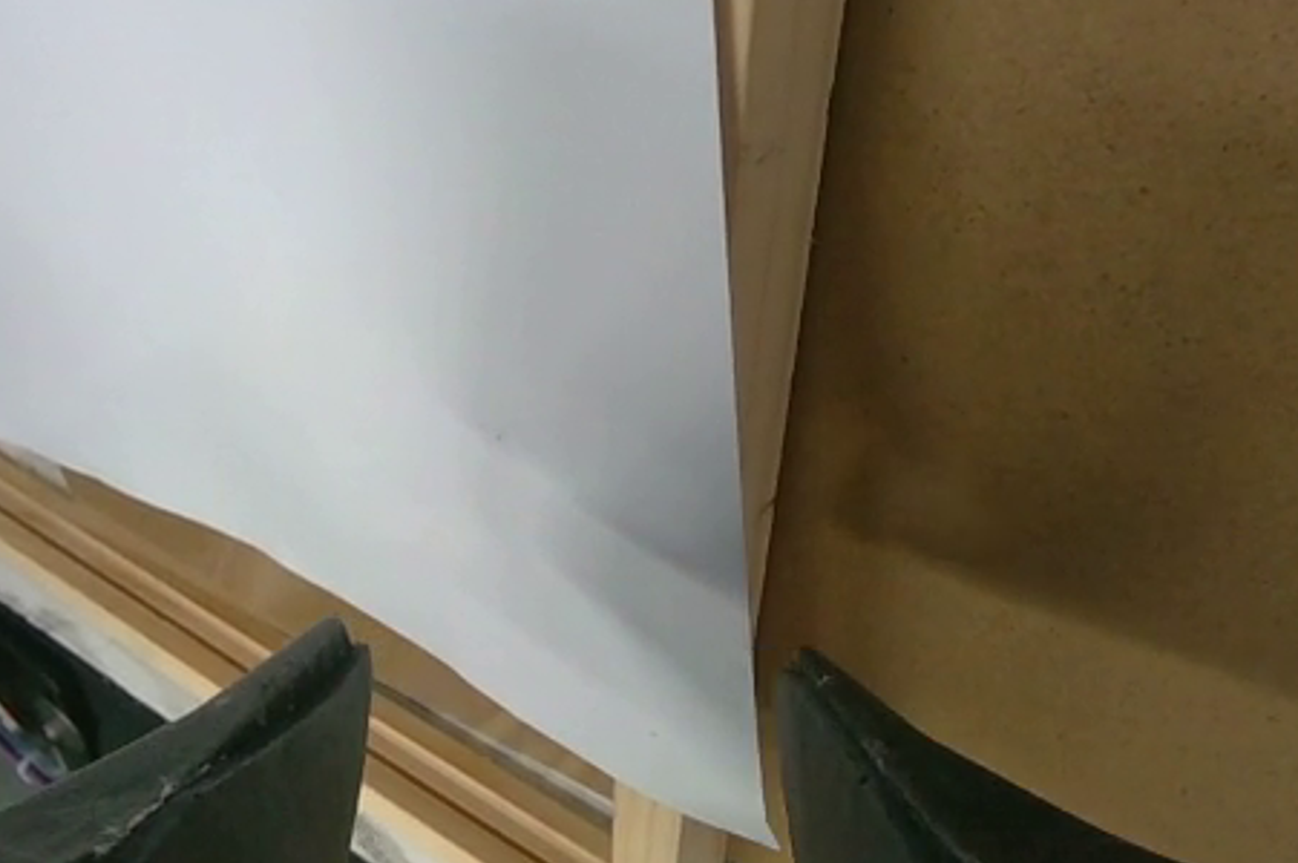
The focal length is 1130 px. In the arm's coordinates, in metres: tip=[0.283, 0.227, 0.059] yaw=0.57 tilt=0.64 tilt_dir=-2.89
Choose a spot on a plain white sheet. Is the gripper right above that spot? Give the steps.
Plain white sheet: at (263, 159)
Where the gripper would land: (708, 529)
Error right in the picture ≈ -0.089 m
Error up in the picture ≈ 0.039 m
Picture right, in the arm's axes = (cos(yaw), sin(yaw)) = (cos(0.57), sin(0.57)) = (0.842, 0.540)
Picture up, in the arm's axes = (-sin(yaw), cos(yaw)) = (-0.540, 0.842)
Move = error right × picture right + error up × picture up = -0.089 × (0.842, 0.540) + 0.039 × (-0.540, 0.842) = (-0.096, -0.015) m
Goal = tip + move = (0.283, 0.227) + (-0.096, -0.015) = (0.187, 0.212) m
Length of the move = √((-0.096)² + (-0.015)²) = 0.097 m
Lined up (within 0.02 m)? 0.097 ≥ 0.02, so no
